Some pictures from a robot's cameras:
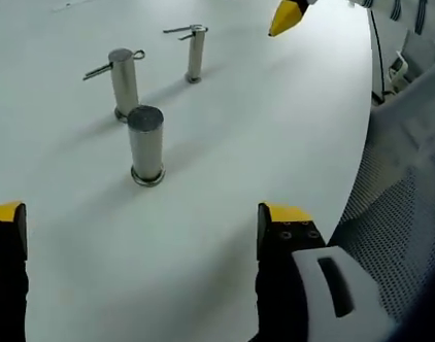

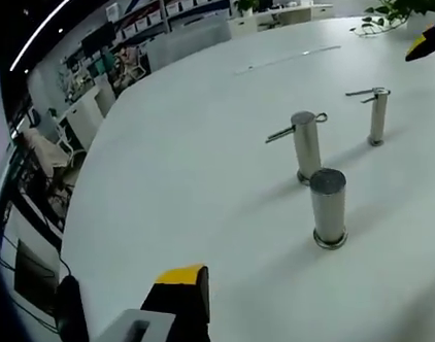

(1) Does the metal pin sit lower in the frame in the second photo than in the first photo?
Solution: yes
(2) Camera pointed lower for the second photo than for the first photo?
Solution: no
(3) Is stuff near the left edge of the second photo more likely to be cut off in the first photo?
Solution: yes
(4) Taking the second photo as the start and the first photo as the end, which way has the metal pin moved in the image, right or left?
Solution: left
